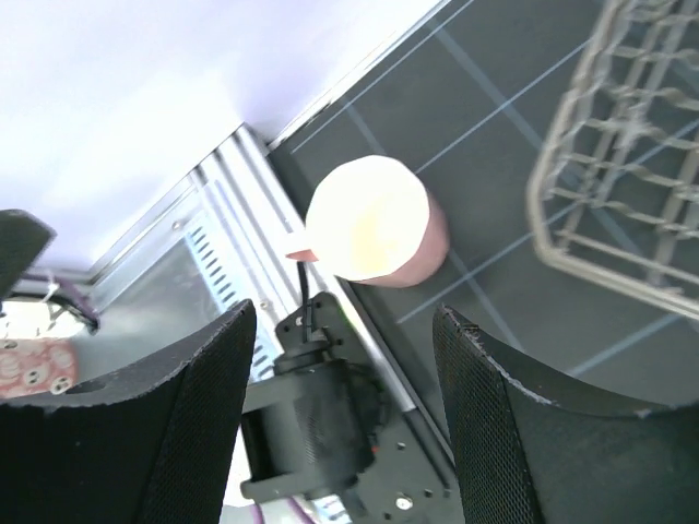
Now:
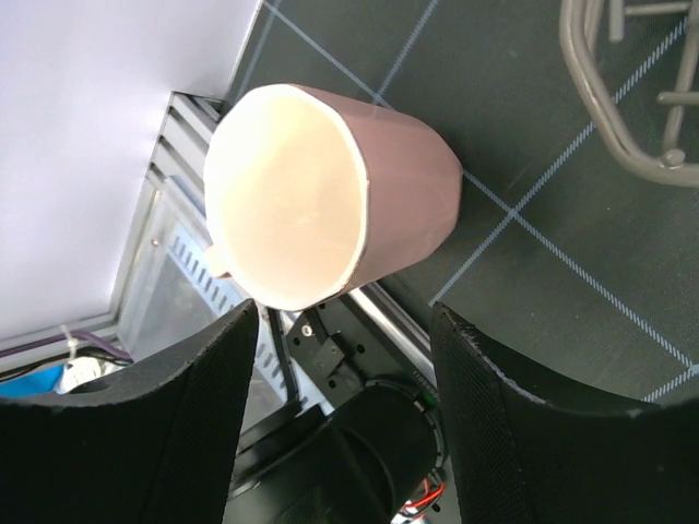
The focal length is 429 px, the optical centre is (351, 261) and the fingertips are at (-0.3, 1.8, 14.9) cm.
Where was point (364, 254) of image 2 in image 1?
[408, 262]
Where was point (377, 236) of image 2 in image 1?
[419, 253]
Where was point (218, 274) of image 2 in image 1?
[289, 253]
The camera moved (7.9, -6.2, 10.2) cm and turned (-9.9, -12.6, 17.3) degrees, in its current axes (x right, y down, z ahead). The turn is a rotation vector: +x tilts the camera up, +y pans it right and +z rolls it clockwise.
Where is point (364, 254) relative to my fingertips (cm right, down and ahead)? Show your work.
In image 1: (408, 262)
Lens distortion: small
With the camera's turn undone = (408, 262) rotated by (9.9, 12.6, -17.3) degrees = (495, 153)
Shift in x = 495 - 364 = 131 px
Pixels from centre = 495 - 351 = 144 px
Depth = (focal length · move right - pixels from centre · move ahead) / shift = (429 · 7.9 - 144 · 10.2) / 131 = (3389.1 - 1468.8) / 131 = 1920.3 / 131 = 14.7 cm
Right of the camera = (x - centre x) · depth / focal length = (364 - 351) · 14.7 / 429 = 0.4 cm
Down from the camera = (y - centre y) · depth / focal length = (254 - 261) · 14.7 / 429 = -0.2 cm
From the fingertips = (right, down, depth) - fingertips = (0.4, -0.2, 14.7) - (-0.3, 1.8, 14.9) = (0.7, -2.0, -0.2) cm
Is that point where the fingertips would close? maybe
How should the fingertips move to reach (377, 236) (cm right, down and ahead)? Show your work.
In image 1: (419, 253)
Lens distortion: small
With the camera's turn undone = (419, 253) rotated by (9.9, 12.6, -17.3) degrees = (505, 139)
Shift in x = 505 - 377 = 128 px
Pixels from centre = 505 - 351 = 154 px
Depth = (focal length · move right - pixels from centre · move ahead) / shift = (429 · 7.9 - 154 · 10.2) / 128 = (3389.1 - 1570.8) / 128 = 1818.3 / 128 = 14.2 cm
Right of the camera = (x - centre x) · depth / focal length = (377 - 351) · 14.2 / 429 = 0.9 cm
Down from the camera = (y - centre y) · depth / focal length = (236 - 261) · 14.2 / 429 = -0.8 cm
From the fingertips = (right, down, depth) - fingertips = (0.9, -0.8, 14.2) - (-0.3, 1.8, 14.9) = (1.2, -2.6, -0.7) cm
Is that point where the fingertips would close? no
